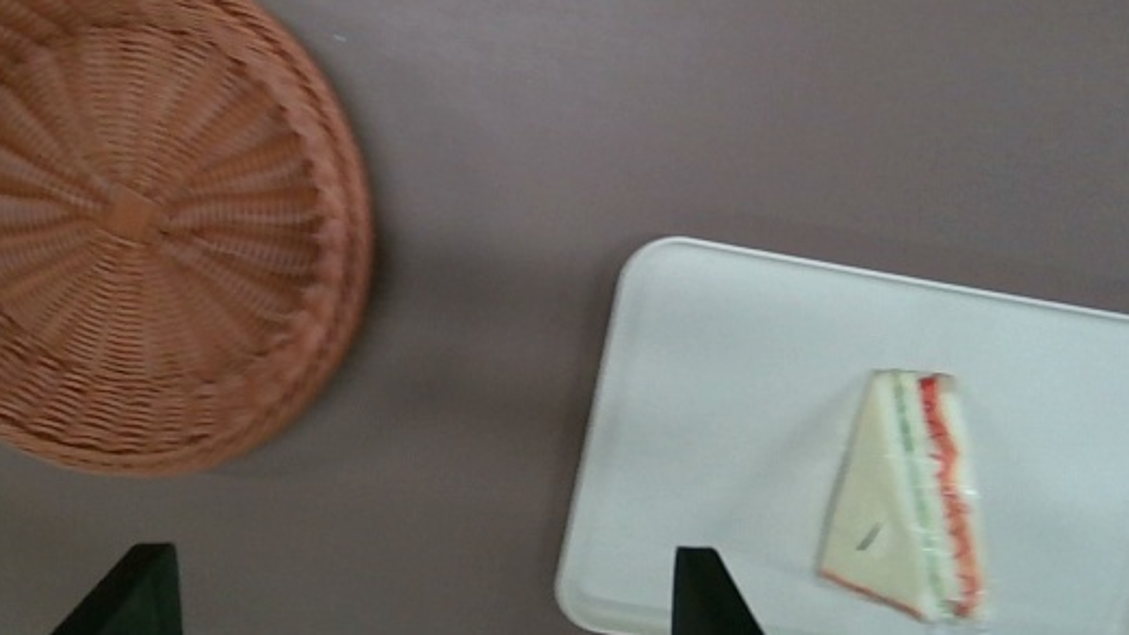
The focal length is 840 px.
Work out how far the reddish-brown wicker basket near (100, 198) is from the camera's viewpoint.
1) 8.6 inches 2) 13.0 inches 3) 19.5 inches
3
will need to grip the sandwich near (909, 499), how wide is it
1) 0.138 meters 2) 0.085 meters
2
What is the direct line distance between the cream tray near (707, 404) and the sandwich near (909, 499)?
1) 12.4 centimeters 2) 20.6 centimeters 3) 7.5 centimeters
1
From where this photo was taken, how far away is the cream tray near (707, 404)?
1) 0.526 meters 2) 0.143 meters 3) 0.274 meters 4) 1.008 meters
1
